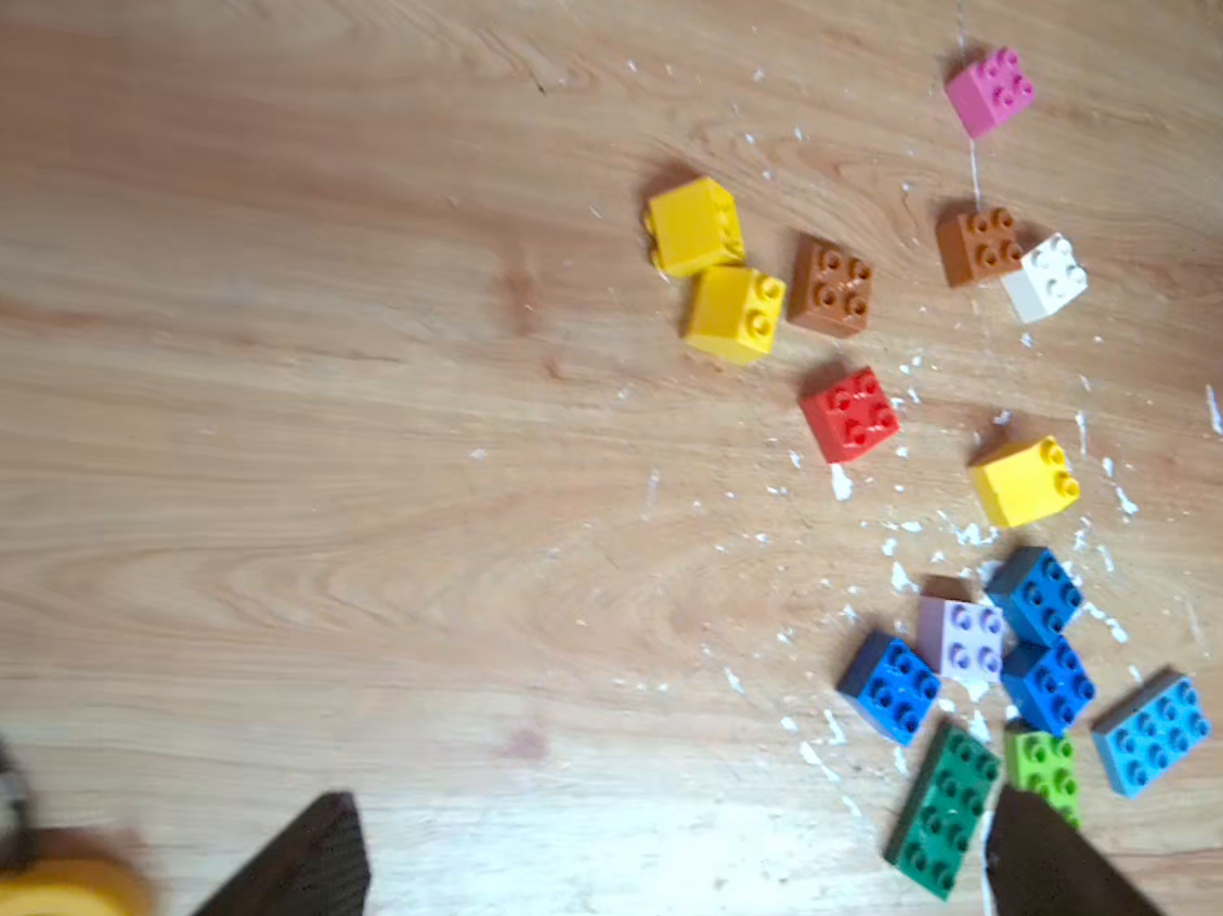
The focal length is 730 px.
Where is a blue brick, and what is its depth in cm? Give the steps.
Location: (1146, 734)
Opposite edges: (1104, 768), (1197, 694)
Size in the image = √((1197 - 1104)² + (768 - 694)²) = 119 px
Real size ≈ 6.4 cm
Depth = focal length × real size / size in the image = 730 × 6.4 / 119 = 39.3 cm
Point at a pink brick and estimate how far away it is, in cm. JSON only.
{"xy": [987, 93], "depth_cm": 37.7}
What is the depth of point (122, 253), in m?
0.263
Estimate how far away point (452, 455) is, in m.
0.291
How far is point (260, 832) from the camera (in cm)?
25.6
